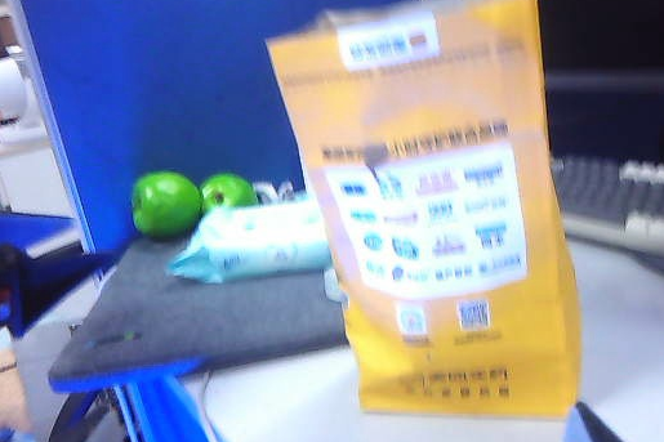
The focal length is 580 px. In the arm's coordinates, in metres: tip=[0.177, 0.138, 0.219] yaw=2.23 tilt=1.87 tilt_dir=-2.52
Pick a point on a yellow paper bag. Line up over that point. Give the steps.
Yellow paper bag: at (414, 102)
Going straight down, the gripper lands: below the picture
Error right in the picture ≈ 0.017 m
Error up in the picture ≈ 0.240 m
Picture right, in the arm's axes = (cos(yaw), sin(yaw)) = (cos(2.23), sin(2.23)) = (-0.612, 0.790)
Picture up, in the arm's axes = (-sin(yaw), cos(yaw)) = (-0.790, -0.612)
Move = error right * picture right + error up * picture up = 0.017 * (-0.612, 0.790) + 0.240 * (-0.790, -0.612) = (-0.200, -0.133) m
Target = tip + move = (0.177, 0.138) + (-0.200, -0.133) = (-0.023, 0.005) m
Distance to move = sqrt((-0.200)^2 + (-0.133)^2) = 0.240 m
Lined up to begin with (within 0.02 m)? 0.240 >= 0.02, so no
